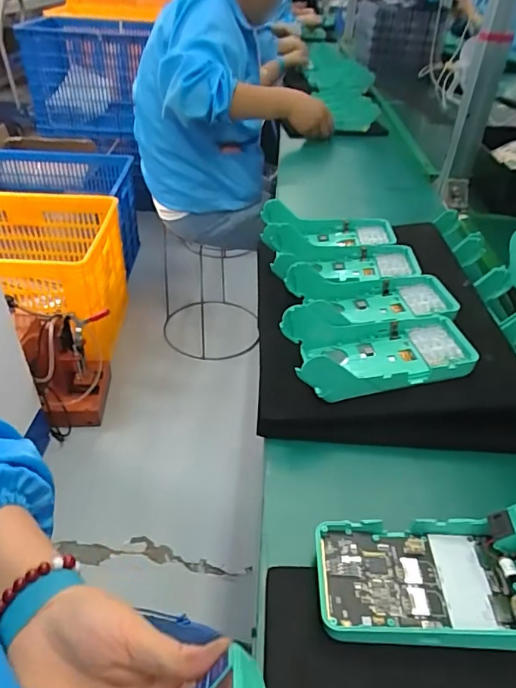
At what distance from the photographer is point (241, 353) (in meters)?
1.676

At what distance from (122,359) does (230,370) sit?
1.233 feet

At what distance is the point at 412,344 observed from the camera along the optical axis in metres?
0.482

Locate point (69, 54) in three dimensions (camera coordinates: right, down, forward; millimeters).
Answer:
(-801, -1235, 2070)

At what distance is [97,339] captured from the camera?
5.132 ft

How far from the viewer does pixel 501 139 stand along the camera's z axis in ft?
3.206

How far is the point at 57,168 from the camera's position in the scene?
6.839ft

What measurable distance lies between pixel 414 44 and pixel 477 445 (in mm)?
1779

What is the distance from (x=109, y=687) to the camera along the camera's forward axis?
0.920 ft

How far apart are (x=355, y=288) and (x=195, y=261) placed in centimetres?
165.1

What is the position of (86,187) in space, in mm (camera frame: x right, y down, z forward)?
(-749, -683, 2126)

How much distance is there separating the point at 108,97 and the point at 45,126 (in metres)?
0.338

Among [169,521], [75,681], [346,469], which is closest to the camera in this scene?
[75,681]

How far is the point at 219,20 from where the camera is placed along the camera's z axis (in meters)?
1.069

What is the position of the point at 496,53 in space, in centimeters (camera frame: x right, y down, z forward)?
(36.8, -44.8, 74.9)

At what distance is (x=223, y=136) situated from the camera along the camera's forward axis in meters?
1.240

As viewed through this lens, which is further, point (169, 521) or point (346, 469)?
point (169, 521)

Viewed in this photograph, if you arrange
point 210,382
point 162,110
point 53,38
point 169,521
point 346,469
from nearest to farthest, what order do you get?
1. point 346,469
2. point 162,110
3. point 169,521
4. point 210,382
5. point 53,38

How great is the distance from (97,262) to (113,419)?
0.475 meters

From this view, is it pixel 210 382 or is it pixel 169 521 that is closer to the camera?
pixel 169 521

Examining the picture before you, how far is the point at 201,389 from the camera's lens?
5.252ft

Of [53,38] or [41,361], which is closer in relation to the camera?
[41,361]

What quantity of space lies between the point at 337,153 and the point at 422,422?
88.4 centimetres
